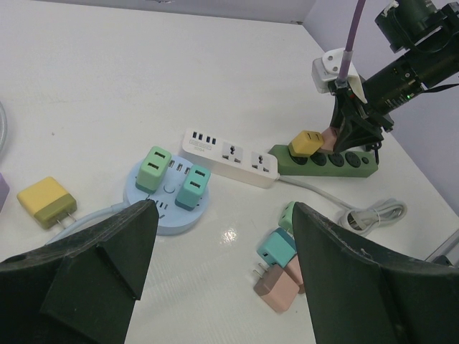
Prompt: How far must the fingertips go to be at the yellow plug at (306, 143), in inches? Return JSON.
Response: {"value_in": 13.2}

